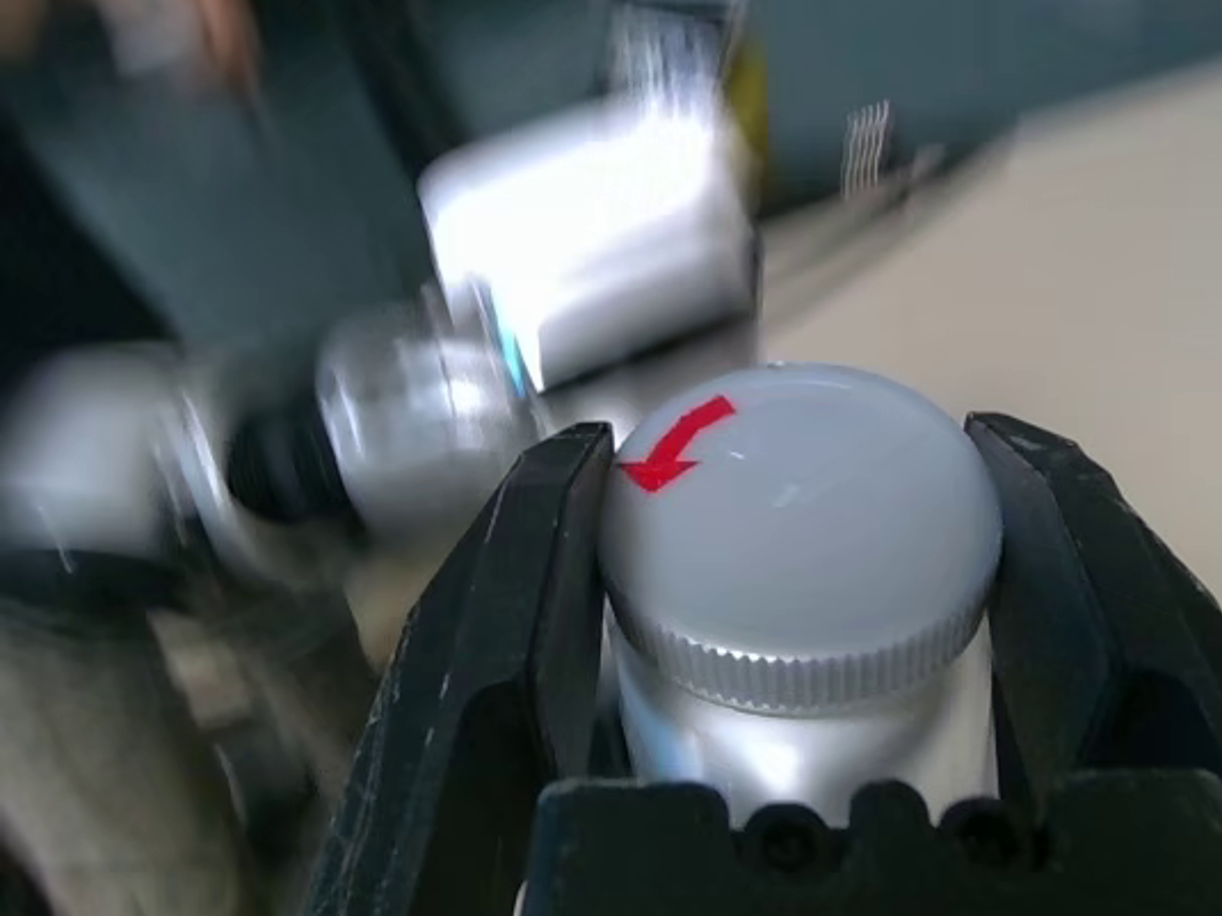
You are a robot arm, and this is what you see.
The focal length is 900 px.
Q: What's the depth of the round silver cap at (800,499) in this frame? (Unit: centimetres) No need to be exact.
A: 11 centimetres
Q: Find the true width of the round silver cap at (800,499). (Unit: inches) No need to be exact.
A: 2 inches
